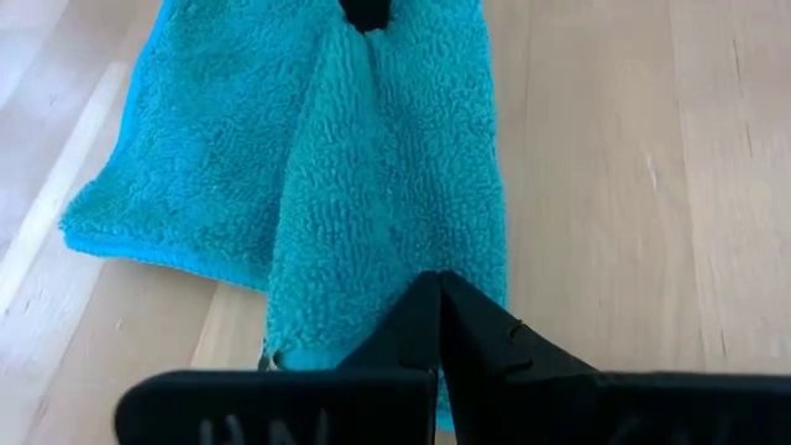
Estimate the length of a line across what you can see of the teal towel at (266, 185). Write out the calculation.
Real size ≈ 13.5 cm
Endpoints: (85, 185), (502, 185)
Size in pixels = 502 − 85 = 417 px
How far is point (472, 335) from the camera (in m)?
0.071
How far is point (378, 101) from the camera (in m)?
0.127
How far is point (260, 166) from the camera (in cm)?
12.9
